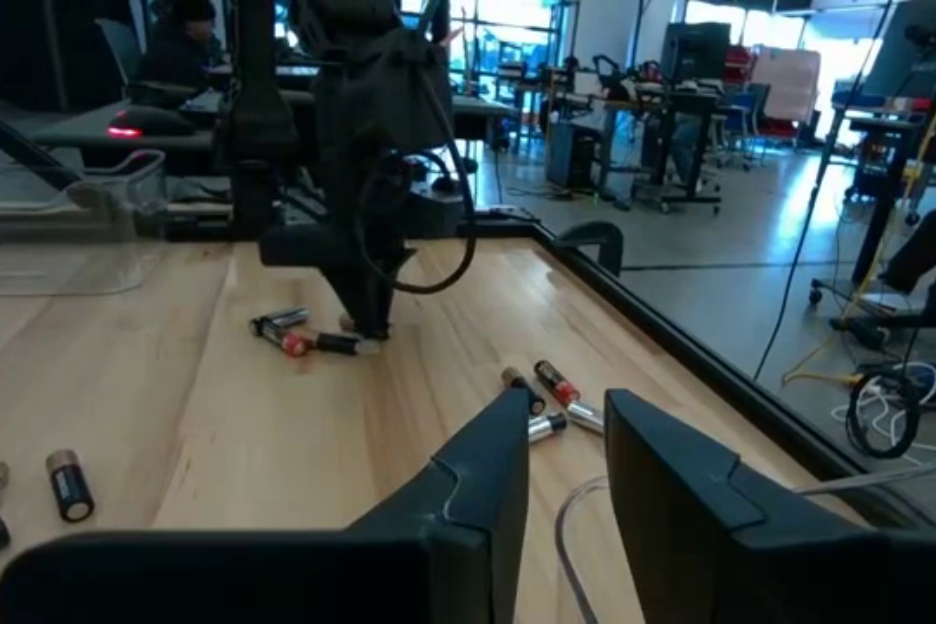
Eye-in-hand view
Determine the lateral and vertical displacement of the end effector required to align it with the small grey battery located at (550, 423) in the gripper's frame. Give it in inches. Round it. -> The alignment correction needed for the small grey battery located at (550, 423) in the gripper's own frame is 1 inch right and 6 inches down.
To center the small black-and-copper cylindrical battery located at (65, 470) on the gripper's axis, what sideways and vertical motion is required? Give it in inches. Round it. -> It's 10 inches left and 5 inches down in the gripper's frame.
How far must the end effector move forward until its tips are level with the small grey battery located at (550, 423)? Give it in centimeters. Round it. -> 23 centimeters.
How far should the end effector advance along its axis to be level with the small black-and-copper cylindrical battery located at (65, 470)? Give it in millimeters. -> Still 148 millimeters.
